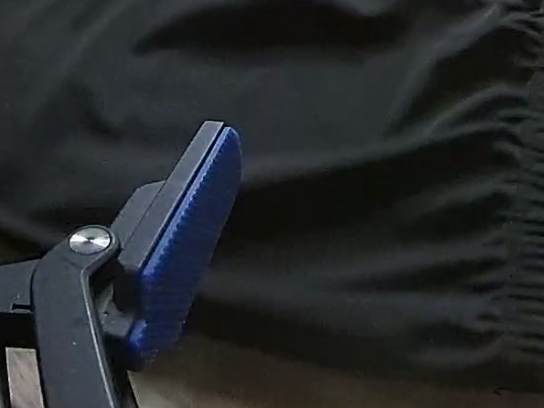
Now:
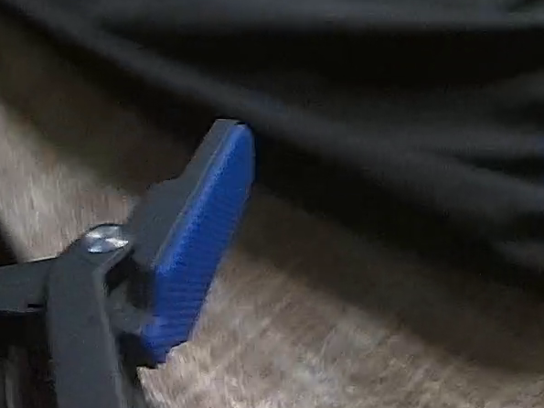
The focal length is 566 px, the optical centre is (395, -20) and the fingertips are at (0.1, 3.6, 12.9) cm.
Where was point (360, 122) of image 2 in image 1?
[273, 267]
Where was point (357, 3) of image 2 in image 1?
[252, 158]
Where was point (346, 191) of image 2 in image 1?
[269, 330]
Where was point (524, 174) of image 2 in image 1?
[425, 285]
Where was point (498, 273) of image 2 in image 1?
[417, 376]
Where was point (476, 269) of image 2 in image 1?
[395, 375]
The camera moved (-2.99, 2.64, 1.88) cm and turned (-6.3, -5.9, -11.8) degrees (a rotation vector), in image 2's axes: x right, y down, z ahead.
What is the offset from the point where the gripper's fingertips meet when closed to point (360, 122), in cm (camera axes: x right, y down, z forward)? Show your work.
In image 1: (273, 267)
Lens distortion: too large to triangulate
Estimated depth: about 16.9 cm
Right of the camera = (x - centre x) * depth / focal length = (360 - 395) * 16.9 / 566 = -1.0 cm
Down from the camera = (y - centre y) * depth / focal length = (122 - (-20)) * 16.9 / 566 = 4.2 cm
From the fingertips = (right, down, depth) - fingertips = (-1.0, 4.2, 16.9) - (0.1, 3.6, 12.9) = (-1.1, 0.6, 4.0) cm
Between the fingers? no
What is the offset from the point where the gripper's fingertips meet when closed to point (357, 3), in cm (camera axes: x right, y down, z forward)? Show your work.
In image 1: (252, 158)
Lens distortion: too large to triangulate
Estimated depth: about 19.5 cm
Right of the camera = (x - centre x) * depth / focal length = (357 - 395) * 19.5 / 566 = -1.3 cm
Down from the camera = (y - centre y) * depth / focal length = (3 - (-20)) * 19.5 / 566 = 0.8 cm
From the fingertips = (right, down, depth) - fingertips = (-1.3, 0.8, 19.5) - (0.1, 3.6, 12.9) = (-1.4, -2.8, 6.6) cm
Between the fingers? no
